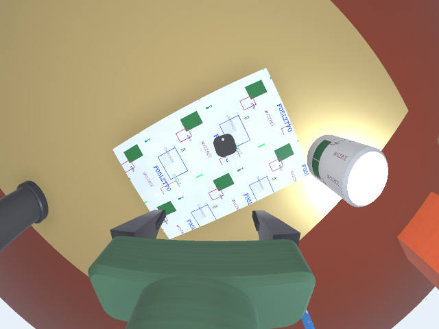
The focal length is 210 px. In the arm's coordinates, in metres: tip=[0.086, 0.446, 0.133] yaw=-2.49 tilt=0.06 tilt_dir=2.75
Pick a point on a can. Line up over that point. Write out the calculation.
Can: at (348, 169)
Where the gripper would land: (210, 172)
Error right in the image ≈ 0.149 m
Error up in the image ≈ 0.027 m
Image right, in the arm's axes = (cos(yaw), sin(yaw)) = (cos(-2.49), sin(-2.49)) = (-0.795, -0.606)
Image up, in the arm's axes = (-sin(yaw), cos(yaw)) = (0.606, -0.795)
Move = error right · image right + error up · image up = 0.149 · (-0.795, -0.606) + 0.027 · (0.606, -0.795) = (-0.102, -0.112) m
New position = tip + move = (0.086, 0.446) + (-0.102, -0.112) = (-0.016, 0.334) m
Distance to move = √((-0.102)² + (-0.112)²) = 0.151 m
Already lined up (within 0.02 m)? 0.151 ≥ 0.02, so no
